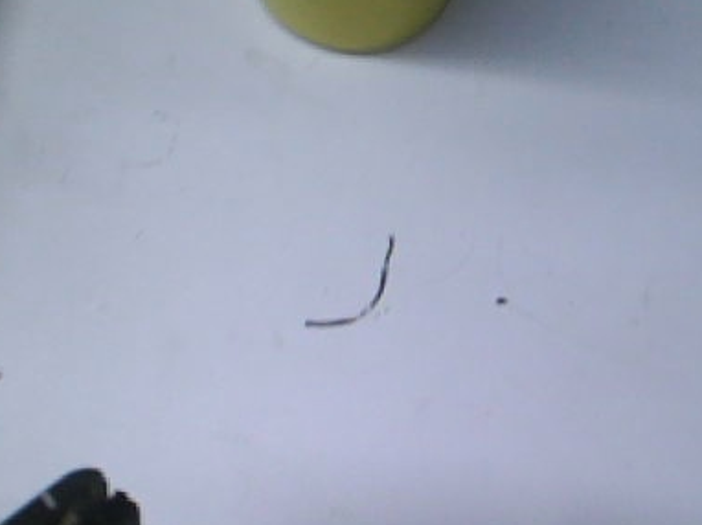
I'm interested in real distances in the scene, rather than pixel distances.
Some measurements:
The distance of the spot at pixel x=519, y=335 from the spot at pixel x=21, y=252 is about 143 mm.
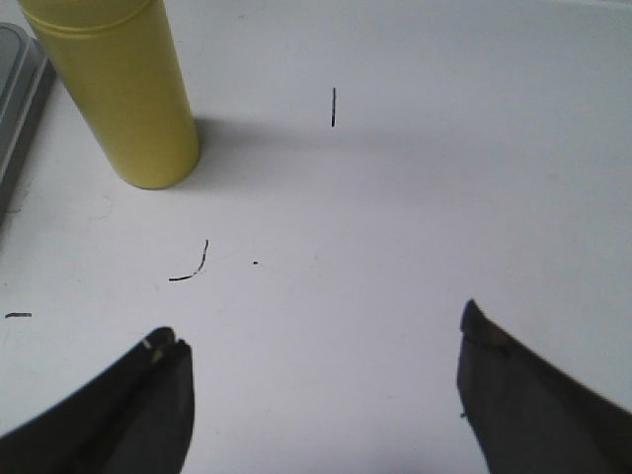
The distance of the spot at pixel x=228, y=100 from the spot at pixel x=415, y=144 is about 151 mm.
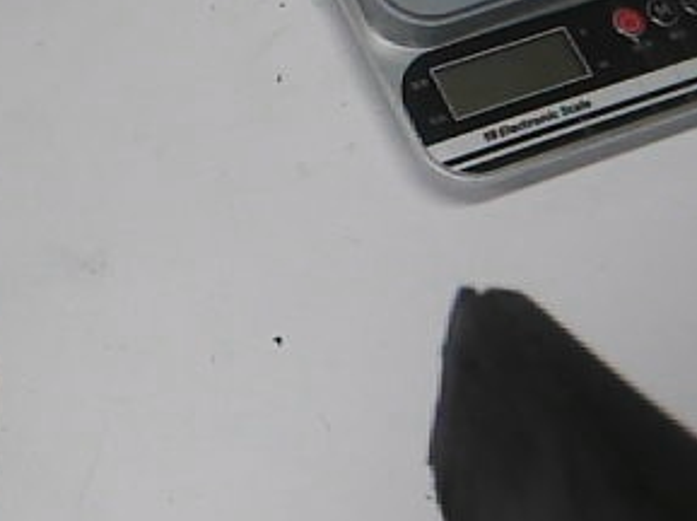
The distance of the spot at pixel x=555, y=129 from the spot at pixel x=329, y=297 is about 97 mm.
